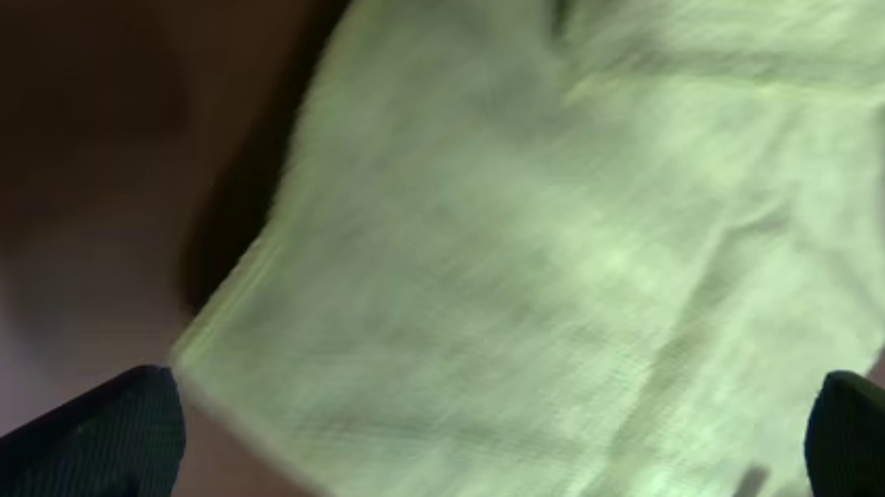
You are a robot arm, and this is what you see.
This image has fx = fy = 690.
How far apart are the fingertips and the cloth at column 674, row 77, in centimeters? about 13.0 centimetres
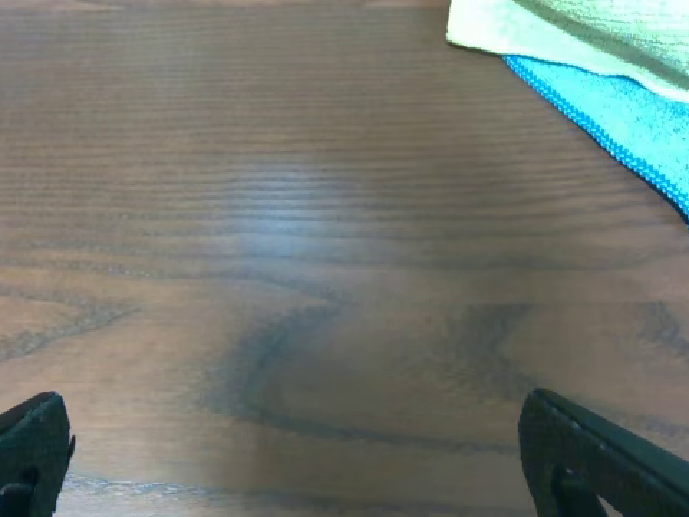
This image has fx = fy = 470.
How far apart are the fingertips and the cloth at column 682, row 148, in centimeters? about 23.6 centimetres
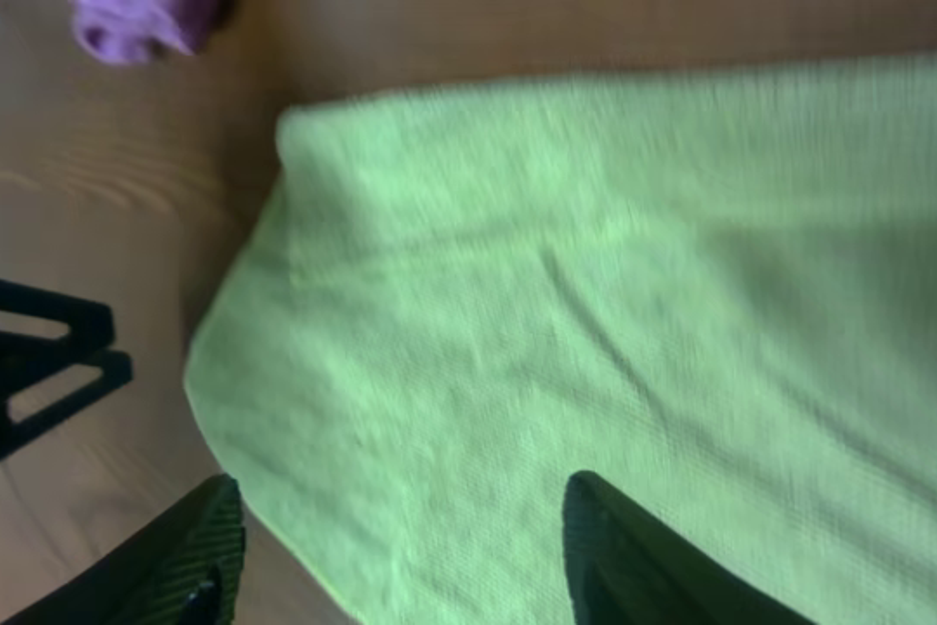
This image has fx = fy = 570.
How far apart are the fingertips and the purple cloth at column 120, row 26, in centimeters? about 40.5 centimetres
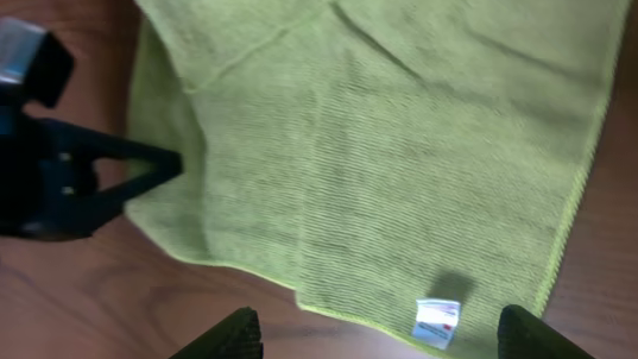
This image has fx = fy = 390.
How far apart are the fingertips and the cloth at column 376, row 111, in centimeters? about 14.4 centimetres
